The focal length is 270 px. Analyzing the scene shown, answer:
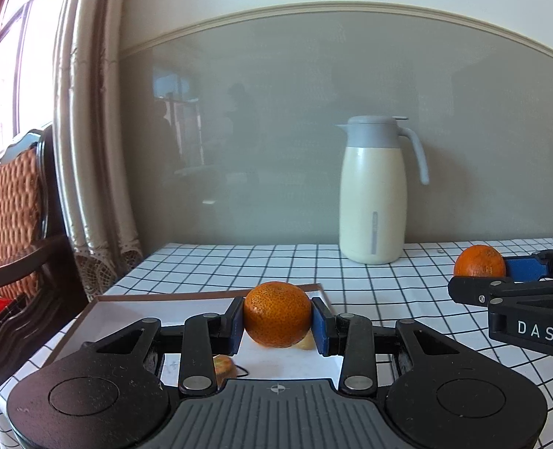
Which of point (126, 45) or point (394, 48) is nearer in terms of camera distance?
point (394, 48)

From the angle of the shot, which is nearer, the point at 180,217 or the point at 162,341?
the point at 162,341

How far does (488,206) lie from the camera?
0.54 meters

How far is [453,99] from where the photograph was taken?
0.49 meters

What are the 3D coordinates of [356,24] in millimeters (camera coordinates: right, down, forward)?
(179, -458, 484)

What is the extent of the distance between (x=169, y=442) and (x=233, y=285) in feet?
1.43

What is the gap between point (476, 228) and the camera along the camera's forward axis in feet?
1.83

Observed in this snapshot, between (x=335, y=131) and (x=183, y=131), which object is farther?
(x=183, y=131)

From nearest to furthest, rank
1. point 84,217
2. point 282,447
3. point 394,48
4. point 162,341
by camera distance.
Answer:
1. point 282,447
2. point 162,341
3. point 394,48
4. point 84,217

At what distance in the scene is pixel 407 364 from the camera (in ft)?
0.23

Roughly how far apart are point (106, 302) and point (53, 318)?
0.46 meters

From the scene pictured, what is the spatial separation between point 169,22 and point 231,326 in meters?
0.78

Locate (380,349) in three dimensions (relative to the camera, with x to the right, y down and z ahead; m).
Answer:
(0.039, 0.046, 0.089)

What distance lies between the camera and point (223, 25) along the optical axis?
1.744 feet

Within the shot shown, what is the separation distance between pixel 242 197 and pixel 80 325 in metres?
0.45

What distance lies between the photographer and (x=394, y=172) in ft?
1.49

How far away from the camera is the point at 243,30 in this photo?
20.89 inches

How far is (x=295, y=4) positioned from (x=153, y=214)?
64.8cm

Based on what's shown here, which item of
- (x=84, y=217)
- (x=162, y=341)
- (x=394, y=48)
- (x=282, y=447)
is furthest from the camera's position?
(x=84, y=217)

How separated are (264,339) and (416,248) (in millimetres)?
527

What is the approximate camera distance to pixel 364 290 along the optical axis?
41.8cm

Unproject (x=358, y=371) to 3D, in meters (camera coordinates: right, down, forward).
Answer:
(0.022, 0.039, 0.064)

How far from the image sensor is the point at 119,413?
0.04 metres
